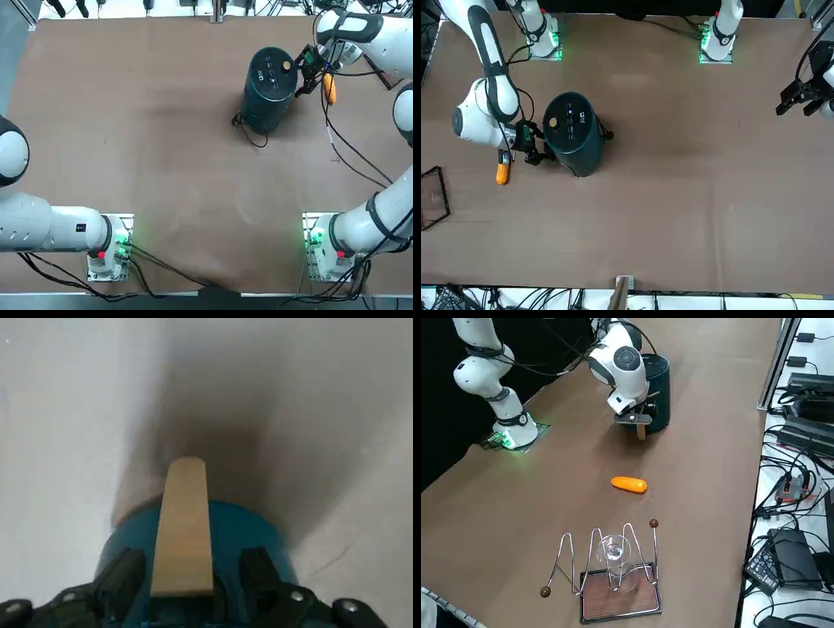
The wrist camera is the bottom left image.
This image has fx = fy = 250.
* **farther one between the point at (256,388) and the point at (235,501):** point at (235,501)
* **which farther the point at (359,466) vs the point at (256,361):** point at (359,466)
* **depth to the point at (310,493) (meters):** 0.275
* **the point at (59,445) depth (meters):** 0.226
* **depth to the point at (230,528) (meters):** 0.229
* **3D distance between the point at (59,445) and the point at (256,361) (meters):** 0.187
